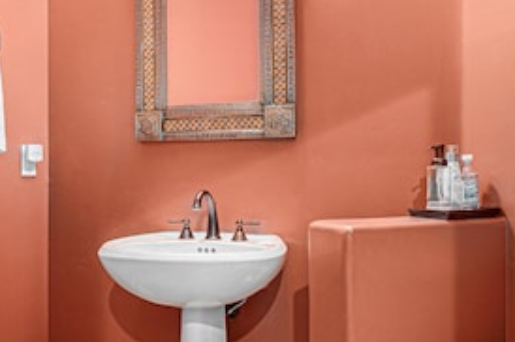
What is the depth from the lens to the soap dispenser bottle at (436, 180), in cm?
157.4
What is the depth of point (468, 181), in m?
1.54
